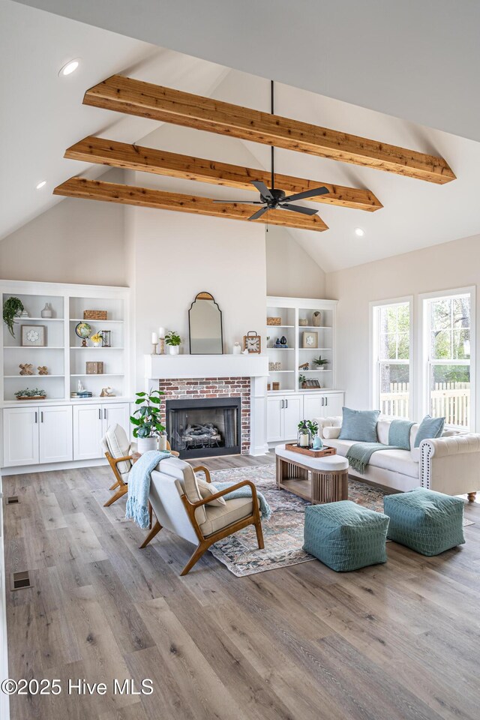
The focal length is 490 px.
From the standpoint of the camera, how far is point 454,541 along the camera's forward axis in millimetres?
4000

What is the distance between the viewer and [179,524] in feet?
12.1

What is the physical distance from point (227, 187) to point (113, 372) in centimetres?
337

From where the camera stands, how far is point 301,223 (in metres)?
7.89

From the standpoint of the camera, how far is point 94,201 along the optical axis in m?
7.29

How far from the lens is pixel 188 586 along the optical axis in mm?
3391

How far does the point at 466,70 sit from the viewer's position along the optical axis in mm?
1627

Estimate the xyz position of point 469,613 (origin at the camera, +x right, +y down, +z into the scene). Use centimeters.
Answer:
(142, 157, 304)

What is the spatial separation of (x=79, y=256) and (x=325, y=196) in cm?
362

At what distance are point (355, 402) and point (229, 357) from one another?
2.67 meters

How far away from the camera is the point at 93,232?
287 inches

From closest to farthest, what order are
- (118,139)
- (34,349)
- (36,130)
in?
1. (36,130)
2. (118,139)
3. (34,349)

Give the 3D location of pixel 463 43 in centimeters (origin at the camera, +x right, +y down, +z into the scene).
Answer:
(68, -96, 148)

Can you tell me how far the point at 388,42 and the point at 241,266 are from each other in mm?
6223

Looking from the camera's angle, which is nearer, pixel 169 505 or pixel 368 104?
pixel 368 104

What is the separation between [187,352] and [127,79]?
3.93 meters

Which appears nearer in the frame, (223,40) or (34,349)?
(223,40)

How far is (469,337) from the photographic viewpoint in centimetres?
640

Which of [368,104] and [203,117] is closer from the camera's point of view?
[368,104]

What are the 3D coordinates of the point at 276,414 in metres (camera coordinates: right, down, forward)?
(0.61, 0.91, 8.18)

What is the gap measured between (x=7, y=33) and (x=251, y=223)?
5.78 meters

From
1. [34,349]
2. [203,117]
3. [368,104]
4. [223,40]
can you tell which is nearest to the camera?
[223,40]

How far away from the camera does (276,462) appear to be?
5.81 meters
